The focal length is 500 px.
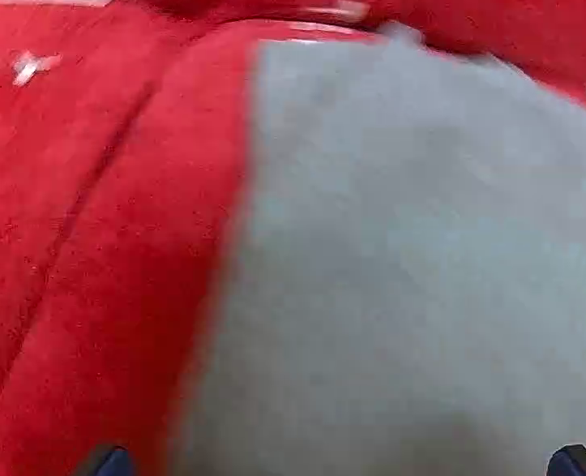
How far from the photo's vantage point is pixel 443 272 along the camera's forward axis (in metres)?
0.177

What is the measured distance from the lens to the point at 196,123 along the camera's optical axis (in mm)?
254

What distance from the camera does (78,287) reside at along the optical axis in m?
0.185

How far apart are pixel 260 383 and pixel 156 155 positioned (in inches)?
5.29

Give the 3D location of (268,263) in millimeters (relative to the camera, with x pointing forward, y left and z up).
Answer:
(176, 9, -9)

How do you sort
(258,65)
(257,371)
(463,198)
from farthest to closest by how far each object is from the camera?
1. (258,65)
2. (463,198)
3. (257,371)

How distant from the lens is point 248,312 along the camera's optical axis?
16.7cm

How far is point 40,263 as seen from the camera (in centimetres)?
19.4

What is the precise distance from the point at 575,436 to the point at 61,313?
0.195 metres

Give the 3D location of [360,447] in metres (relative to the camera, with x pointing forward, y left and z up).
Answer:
(0.138, -0.019, -0.062)

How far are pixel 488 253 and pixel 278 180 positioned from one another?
0.087 metres

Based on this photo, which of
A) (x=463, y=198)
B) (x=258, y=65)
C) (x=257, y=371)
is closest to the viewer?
(x=257, y=371)

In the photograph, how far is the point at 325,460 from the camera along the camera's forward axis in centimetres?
13.6

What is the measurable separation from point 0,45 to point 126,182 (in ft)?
0.511

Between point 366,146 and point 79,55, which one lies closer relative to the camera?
point 366,146

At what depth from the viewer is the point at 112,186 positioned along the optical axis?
0.740 feet

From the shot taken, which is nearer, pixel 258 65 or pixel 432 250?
pixel 432 250

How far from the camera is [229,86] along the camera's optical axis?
27.9 cm

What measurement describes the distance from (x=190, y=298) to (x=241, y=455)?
6.2 cm

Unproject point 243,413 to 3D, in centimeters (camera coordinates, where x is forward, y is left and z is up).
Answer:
(14.6, 1.6, -5.3)

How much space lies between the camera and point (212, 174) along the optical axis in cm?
22.1

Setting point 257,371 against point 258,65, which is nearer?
point 257,371

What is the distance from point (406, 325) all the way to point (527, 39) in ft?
0.802
